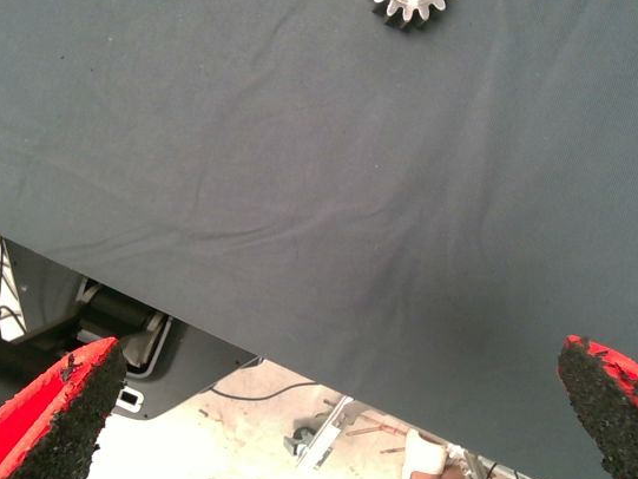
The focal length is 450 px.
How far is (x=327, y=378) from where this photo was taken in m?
0.34

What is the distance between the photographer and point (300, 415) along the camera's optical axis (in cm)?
126.7

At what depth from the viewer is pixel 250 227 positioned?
31.5 centimetres

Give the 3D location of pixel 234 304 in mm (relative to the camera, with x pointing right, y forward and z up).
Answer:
(-62, 330, -48)

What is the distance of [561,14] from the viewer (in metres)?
0.28

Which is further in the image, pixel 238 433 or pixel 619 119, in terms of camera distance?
pixel 238 433

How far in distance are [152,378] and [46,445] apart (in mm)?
968

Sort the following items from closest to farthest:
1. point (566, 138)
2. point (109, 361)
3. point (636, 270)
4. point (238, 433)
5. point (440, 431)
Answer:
point (109, 361)
point (566, 138)
point (636, 270)
point (440, 431)
point (238, 433)

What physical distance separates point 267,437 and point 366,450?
28.5 cm

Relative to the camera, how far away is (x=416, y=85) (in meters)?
0.29

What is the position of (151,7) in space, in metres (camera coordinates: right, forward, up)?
(-0.106, 0.278, 0.146)

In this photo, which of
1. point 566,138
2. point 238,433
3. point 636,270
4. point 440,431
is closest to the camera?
point 566,138

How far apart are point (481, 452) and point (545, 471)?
53 mm

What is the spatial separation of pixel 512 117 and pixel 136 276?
281mm

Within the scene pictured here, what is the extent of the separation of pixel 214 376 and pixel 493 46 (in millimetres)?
861

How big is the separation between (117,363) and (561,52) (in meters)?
0.31

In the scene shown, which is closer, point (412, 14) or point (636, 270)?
point (412, 14)

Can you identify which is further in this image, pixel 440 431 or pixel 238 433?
pixel 238 433

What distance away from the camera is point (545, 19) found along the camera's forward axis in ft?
0.91

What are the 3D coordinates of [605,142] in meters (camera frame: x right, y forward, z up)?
(0.187, 0.298, 0.064)

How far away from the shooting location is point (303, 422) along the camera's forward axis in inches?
50.09

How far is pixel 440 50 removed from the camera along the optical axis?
0.936 ft

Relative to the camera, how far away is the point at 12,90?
0.29 meters
